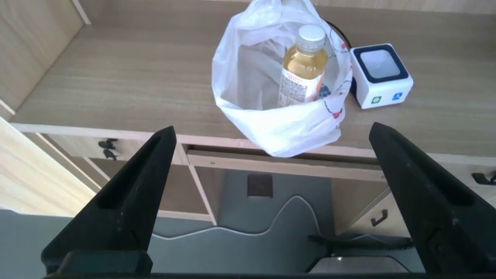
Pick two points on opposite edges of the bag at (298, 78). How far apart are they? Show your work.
Real size ≈ 23.2 cm
Endpoints: (211, 78), (351, 78)
Size in pixels = 351 - 211 = 140 px
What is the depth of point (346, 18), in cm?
64.5
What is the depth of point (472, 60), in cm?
55.4
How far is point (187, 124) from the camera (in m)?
0.46
